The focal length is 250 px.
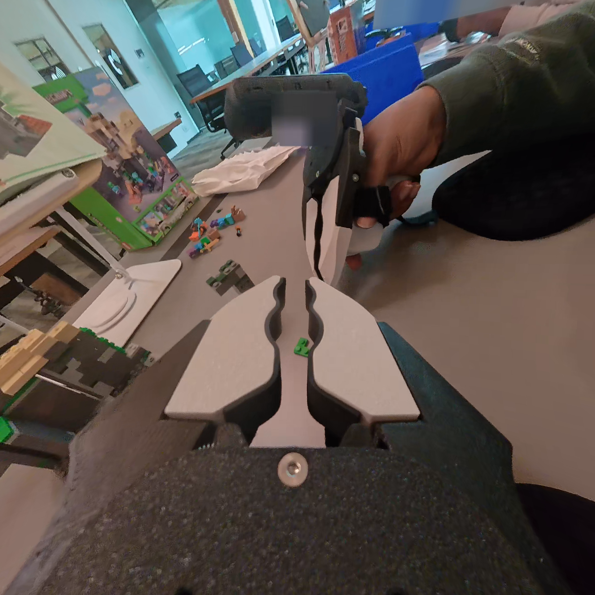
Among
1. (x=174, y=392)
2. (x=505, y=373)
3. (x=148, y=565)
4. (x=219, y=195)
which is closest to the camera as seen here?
(x=148, y=565)

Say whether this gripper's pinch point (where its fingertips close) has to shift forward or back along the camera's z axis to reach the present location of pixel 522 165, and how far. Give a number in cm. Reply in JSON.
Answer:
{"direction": "forward", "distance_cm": 11.1}

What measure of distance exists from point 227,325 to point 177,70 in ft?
23.116

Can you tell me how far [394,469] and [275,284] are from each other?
8.4 cm

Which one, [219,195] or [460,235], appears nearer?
[460,235]

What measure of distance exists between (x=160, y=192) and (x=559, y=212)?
0.624 m

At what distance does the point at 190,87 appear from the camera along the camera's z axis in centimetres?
308.1

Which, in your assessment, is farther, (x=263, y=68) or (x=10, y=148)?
(x=263, y=68)

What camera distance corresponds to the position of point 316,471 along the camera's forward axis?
0.049 meters

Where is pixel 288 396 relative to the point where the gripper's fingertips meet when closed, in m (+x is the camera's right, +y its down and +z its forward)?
(-0.006, 0.091, 0.062)

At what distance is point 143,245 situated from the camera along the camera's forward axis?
0.518 metres

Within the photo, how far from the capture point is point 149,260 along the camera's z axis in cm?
48.2

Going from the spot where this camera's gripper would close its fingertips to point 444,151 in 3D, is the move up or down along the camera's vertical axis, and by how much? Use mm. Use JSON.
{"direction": "up", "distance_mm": 126}

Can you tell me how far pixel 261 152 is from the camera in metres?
0.610

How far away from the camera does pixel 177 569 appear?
0.037 meters

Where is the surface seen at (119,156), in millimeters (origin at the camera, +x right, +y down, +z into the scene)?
(-332, -263, 466)

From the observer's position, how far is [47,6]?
3.479 metres

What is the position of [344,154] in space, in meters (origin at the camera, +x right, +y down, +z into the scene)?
(0.036, -0.110, 0.193)

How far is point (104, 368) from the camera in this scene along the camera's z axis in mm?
265

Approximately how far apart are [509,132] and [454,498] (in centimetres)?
30.5

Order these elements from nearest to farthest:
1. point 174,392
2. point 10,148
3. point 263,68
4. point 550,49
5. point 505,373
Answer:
point 174,392 < point 505,373 < point 550,49 < point 10,148 < point 263,68

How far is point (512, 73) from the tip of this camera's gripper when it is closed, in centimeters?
24.8

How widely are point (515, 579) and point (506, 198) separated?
289mm

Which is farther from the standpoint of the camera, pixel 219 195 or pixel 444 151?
pixel 219 195

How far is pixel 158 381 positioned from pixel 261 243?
324 millimetres

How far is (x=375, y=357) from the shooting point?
0.261 ft

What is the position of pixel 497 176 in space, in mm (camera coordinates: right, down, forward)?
(207, -126, 259)
